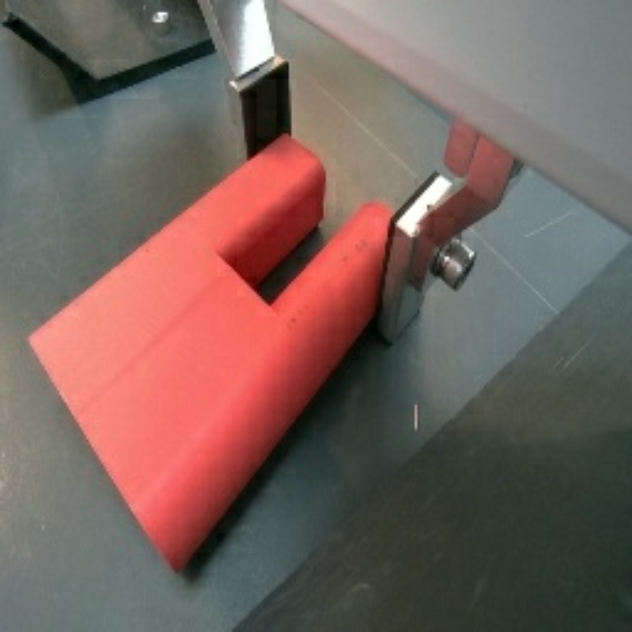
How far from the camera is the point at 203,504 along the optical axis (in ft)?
0.31

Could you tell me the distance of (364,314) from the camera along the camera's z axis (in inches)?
5.06

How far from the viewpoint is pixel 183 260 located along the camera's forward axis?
0.398ft

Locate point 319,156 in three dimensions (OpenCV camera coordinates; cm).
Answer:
(0.5, -5.7, 18.2)

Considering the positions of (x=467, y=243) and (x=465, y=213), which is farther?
(x=467, y=243)

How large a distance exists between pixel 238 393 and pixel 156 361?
2.3 cm

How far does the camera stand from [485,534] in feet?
0.24

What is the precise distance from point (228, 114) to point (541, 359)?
0.16m

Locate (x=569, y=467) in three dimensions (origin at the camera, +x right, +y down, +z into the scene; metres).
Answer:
(0.052, 0.023, 0.076)

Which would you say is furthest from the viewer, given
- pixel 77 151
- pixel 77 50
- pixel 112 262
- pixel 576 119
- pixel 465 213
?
pixel 77 50

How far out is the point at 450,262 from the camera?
0.383 feet

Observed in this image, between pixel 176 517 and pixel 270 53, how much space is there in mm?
122

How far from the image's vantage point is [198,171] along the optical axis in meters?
0.18

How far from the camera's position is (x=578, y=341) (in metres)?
0.11

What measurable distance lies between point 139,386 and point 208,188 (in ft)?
0.29

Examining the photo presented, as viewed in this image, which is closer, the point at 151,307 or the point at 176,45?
the point at 151,307

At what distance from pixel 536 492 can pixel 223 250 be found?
0.10 m

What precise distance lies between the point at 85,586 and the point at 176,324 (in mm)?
55

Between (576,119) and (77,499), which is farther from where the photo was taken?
(77,499)

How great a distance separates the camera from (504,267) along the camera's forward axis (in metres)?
0.15

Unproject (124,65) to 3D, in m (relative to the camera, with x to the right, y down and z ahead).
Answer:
(-0.099, -0.102, 0.206)

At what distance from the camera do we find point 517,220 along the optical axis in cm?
16.3

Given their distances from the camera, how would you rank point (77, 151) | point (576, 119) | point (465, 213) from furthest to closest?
point (77, 151) → point (465, 213) → point (576, 119)
